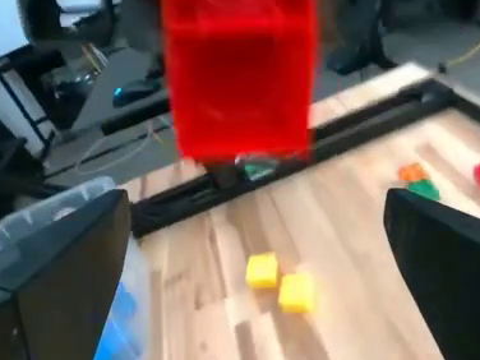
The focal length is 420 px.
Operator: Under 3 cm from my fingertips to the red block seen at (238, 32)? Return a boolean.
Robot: false
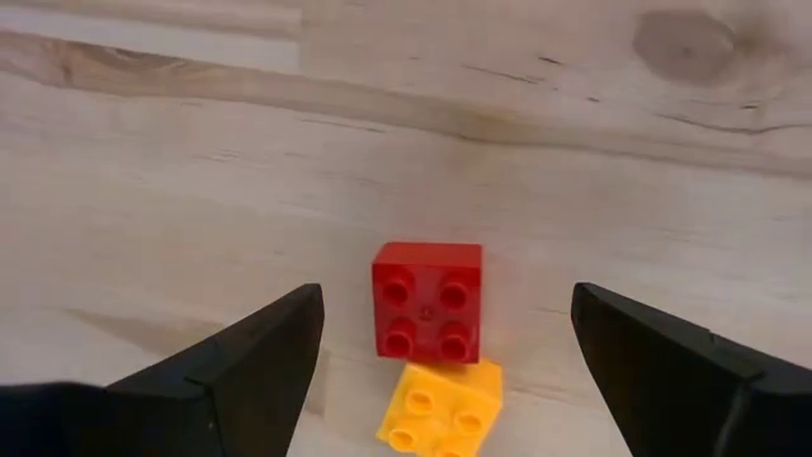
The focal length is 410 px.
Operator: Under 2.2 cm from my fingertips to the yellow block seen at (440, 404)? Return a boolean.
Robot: false
